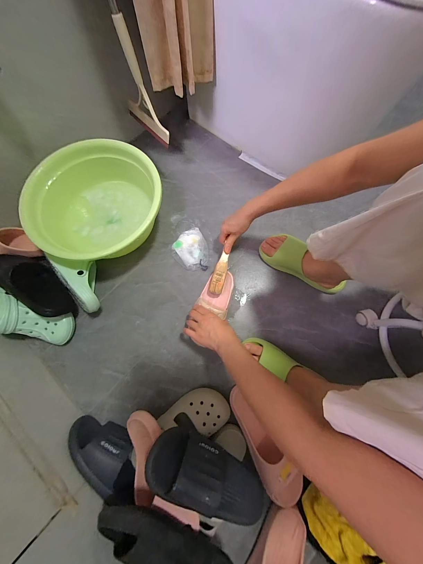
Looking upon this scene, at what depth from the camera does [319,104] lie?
534 mm

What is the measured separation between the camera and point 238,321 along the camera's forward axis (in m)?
0.57

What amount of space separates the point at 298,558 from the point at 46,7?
4.436ft

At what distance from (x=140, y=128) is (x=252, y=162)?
429mm

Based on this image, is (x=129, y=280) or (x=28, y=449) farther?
(x=129, y=280)

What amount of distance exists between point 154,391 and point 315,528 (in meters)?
0.46

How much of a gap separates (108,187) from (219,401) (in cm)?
73.9

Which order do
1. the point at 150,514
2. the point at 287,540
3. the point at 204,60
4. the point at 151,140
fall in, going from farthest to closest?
the point at 151,140
the point at 204,60
the point at 287,540
the point at 150,514

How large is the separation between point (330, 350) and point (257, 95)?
762mm

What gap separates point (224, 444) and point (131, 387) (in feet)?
0.90

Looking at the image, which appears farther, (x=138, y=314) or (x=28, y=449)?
(x=138, y=314)

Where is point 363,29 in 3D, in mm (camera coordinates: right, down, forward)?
(296, -490, 380)

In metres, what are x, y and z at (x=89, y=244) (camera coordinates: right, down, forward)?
(-0.377, -0.117, 0.603)

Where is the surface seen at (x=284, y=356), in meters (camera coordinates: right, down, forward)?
(0.184, 0.189, 0.496)

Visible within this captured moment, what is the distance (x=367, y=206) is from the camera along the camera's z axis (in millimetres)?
628

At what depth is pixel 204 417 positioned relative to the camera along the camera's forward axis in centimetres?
45.8

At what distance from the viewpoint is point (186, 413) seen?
0.47 m

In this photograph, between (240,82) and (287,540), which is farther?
(240,82)

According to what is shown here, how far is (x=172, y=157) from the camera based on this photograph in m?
0.73

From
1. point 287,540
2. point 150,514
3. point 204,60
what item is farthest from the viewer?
point 204,60

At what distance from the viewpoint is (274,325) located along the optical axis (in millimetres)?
562

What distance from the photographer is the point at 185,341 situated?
0.55 metres

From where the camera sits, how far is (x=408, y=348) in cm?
54.8
